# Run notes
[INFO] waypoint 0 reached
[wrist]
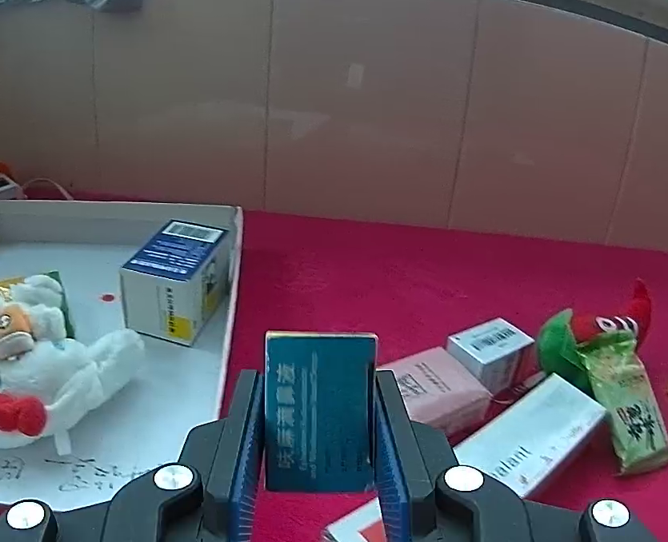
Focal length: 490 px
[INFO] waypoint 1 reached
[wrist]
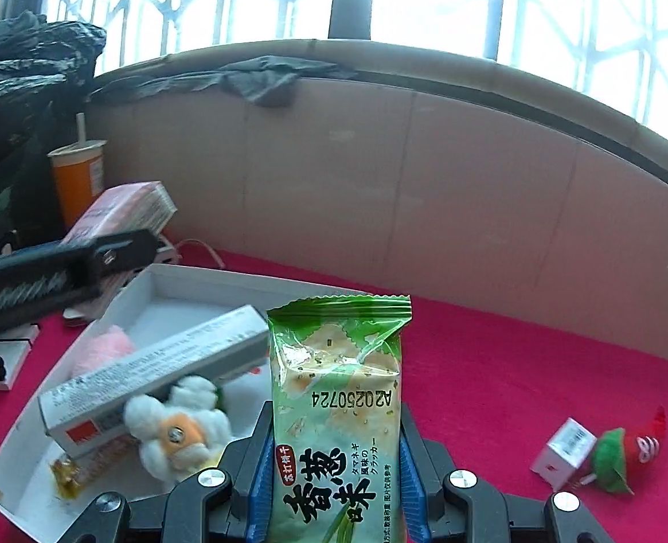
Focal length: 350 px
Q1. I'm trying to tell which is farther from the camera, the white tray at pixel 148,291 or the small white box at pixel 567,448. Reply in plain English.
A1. That's the white tray.

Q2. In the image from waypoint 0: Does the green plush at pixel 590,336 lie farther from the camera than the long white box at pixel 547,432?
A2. yes

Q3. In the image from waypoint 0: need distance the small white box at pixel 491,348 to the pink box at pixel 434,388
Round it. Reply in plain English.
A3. I get 2 inches.

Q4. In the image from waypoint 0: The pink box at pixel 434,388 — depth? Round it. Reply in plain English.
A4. Approximately 10 inches.

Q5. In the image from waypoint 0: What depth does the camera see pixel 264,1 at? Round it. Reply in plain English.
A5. Roughly 17 inches.

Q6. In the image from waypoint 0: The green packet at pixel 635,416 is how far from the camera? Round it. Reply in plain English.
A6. Looks like 10 inches.

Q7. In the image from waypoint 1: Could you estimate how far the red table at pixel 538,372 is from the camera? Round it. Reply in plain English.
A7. That's 13 inches.

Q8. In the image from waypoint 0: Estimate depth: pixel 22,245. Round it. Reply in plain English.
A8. 16 inches.

